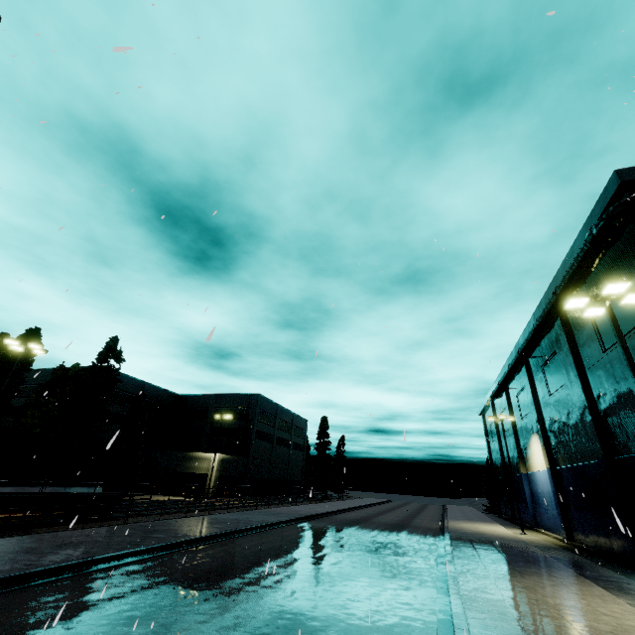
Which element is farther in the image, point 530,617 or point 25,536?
point 25,536

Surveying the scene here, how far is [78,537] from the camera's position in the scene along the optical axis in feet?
45.4

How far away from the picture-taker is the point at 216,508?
2750cm

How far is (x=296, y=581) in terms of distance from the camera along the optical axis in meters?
10.9

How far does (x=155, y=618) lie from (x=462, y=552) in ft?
51.4

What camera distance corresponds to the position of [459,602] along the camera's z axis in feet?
29.7

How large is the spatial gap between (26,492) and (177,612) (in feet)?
40.5

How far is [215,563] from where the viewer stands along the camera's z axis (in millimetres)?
12438

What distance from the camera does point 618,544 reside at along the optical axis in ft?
59.3

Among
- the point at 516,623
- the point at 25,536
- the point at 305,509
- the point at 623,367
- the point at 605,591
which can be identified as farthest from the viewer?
the point at 305,509

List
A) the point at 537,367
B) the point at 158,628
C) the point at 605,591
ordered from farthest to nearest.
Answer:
the point at 537,367, the point at 605,591, the point at 158,628

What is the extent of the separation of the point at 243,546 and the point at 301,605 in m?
8.33

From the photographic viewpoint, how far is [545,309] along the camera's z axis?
69.1ft

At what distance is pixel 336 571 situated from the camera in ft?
40.7

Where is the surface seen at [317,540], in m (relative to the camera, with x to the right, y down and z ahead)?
(0.03, 13.15, 18.75)

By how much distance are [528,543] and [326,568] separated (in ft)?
56.4

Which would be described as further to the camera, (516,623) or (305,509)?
(305,509)

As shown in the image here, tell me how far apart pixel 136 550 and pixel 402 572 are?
1060cm

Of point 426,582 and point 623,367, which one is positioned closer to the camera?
point 426,582

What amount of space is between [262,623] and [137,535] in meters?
10.9

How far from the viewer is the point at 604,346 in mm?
17859

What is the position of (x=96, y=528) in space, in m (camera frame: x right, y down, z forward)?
(-11.18, 10.68, 16.08)

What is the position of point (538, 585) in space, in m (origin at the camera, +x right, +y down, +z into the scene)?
(7.94, 9.65, 11.41)
